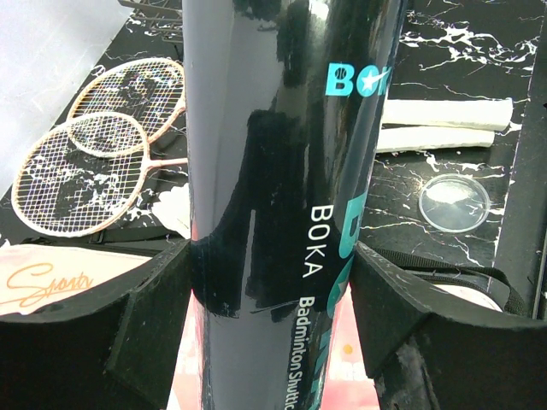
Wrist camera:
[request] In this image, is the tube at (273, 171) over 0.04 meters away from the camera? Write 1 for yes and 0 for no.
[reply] 1
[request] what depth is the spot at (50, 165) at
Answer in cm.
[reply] ~53.3 centimeters
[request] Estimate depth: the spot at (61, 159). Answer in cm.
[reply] ~53.1 centimeters
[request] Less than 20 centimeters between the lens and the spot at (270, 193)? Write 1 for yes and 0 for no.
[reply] 1
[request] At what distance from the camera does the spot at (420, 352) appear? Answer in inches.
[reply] ~3.0 inches
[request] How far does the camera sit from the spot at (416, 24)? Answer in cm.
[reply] ~45.9 centimeters
